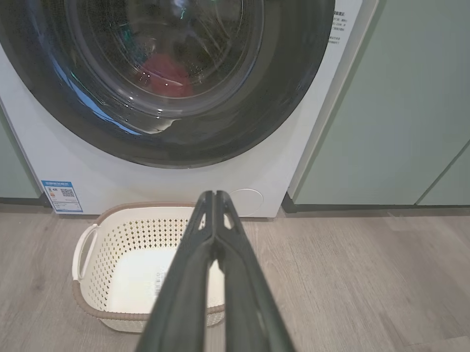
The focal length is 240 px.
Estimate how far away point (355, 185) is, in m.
0.644
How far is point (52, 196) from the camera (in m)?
0.581
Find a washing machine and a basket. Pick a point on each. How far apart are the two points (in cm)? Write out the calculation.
Washing machine: at (162, 92), depth ~ 45.4 cm
Basket: at (130, 240), depth ~ 56.3 cm
Gap across the image ~ 33.0 cm
Depth gap = 56.3 - 45.4 = 10.9 cm
Total distance = sqrt(gap across the image**2 + depth gap**2) = sqrt(33.0**2 + 10.9**2) = 34.8 cm
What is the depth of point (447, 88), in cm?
47.4
